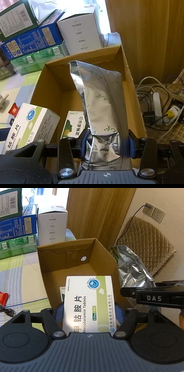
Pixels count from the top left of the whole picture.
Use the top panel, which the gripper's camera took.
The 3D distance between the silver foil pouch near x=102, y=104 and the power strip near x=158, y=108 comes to 24.0 in.
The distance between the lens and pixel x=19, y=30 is 17.0 in.
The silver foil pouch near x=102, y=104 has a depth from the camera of 4.1 in.
